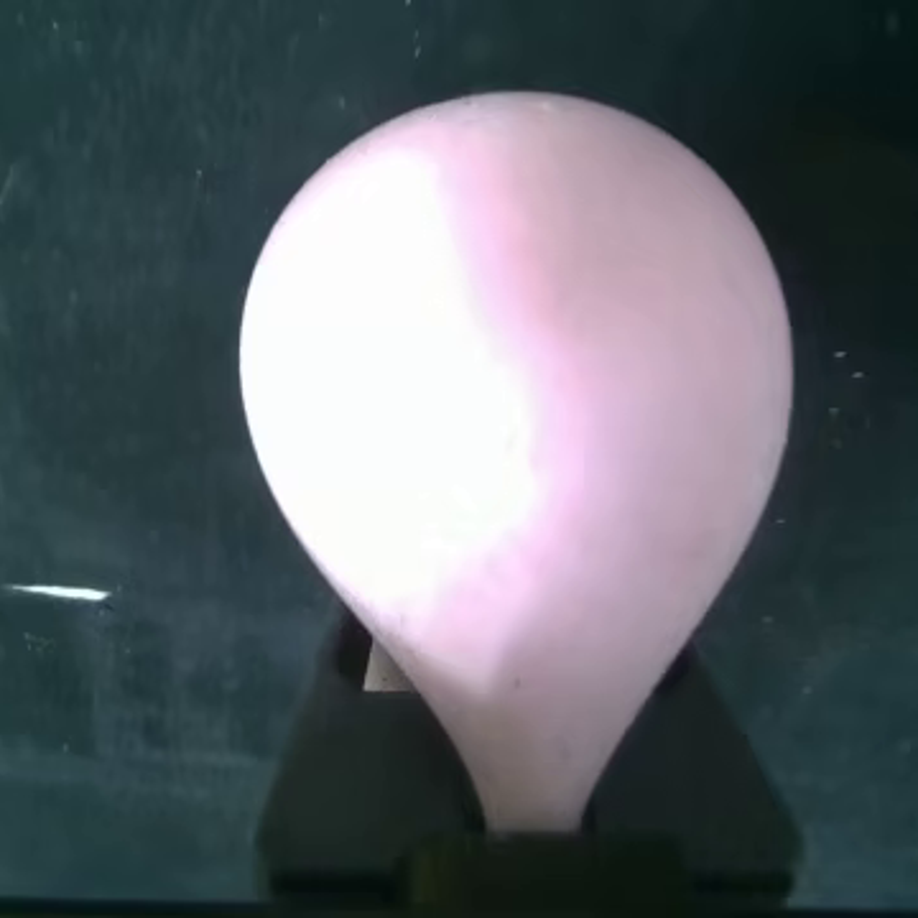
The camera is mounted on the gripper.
Query: Determine whether the pale pink egg seen at x=516, y=406 is narrower than 0.02 metres.
Result: No.
Query: depth of the pale pink egg seen at x=516, y=406
Result: Around 0.07 metres.
